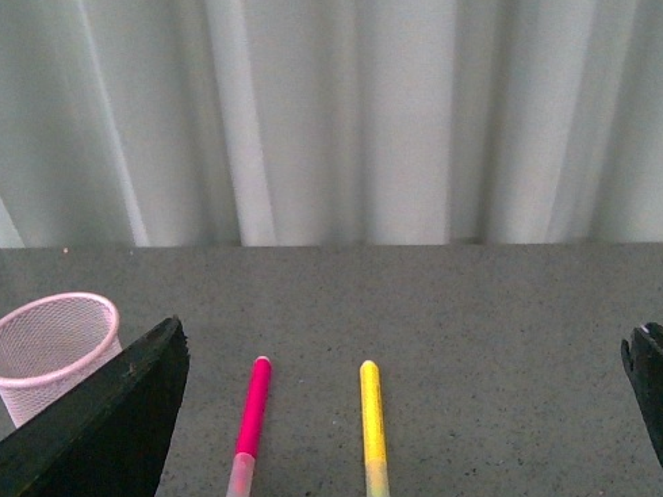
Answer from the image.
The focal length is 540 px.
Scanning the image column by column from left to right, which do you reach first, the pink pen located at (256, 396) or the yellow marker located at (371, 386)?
The pink pen
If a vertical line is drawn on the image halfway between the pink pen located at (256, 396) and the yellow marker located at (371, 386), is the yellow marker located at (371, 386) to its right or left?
Right
